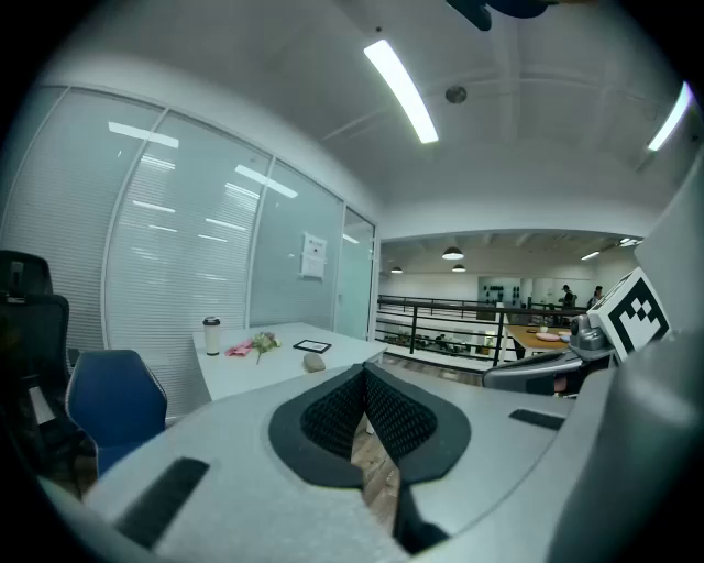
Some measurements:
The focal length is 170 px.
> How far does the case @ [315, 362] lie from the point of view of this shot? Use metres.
0.69
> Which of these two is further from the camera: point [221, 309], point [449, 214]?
point [449, 214]
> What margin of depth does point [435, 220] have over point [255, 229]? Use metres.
1.21
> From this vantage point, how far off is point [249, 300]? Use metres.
1.25
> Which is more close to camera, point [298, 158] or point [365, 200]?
point [298, 158]
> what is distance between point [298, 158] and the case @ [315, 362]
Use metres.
1.98
